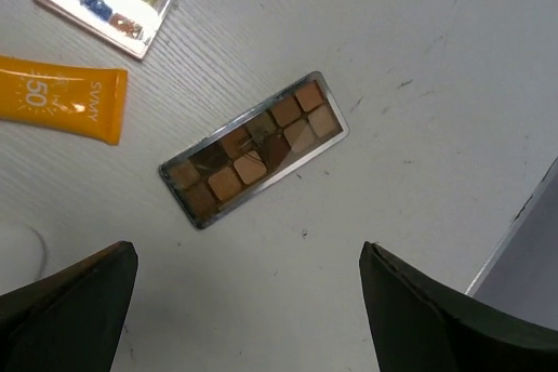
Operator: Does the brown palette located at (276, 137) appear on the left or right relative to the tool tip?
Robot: I'm going with right.
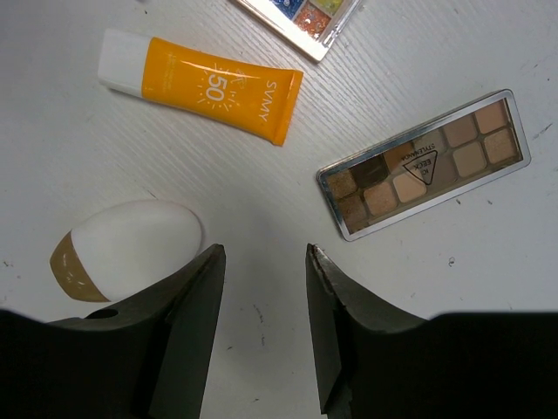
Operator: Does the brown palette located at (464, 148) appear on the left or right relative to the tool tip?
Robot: I'm going with right.
